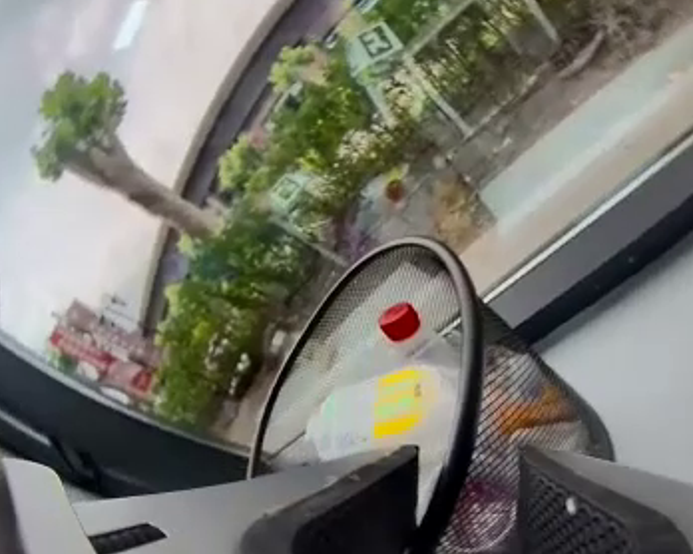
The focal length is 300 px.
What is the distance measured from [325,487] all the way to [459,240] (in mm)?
409

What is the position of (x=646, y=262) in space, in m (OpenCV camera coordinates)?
(0.333, -0.027, 0.231)

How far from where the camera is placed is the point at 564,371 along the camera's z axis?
279 millimetres

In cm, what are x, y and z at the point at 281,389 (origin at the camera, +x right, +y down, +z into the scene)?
(-5.7, 9.2, 25.2)

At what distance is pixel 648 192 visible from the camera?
0.740ft

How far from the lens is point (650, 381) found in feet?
0.600

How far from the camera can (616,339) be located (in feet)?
0.778

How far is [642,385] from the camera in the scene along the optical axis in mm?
189

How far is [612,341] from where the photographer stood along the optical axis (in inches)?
9.47

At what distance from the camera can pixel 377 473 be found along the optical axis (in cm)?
7.6

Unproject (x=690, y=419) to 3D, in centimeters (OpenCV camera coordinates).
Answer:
(29.1, 12.5, 13.1)

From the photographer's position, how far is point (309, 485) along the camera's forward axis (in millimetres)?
73

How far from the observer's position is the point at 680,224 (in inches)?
7.73
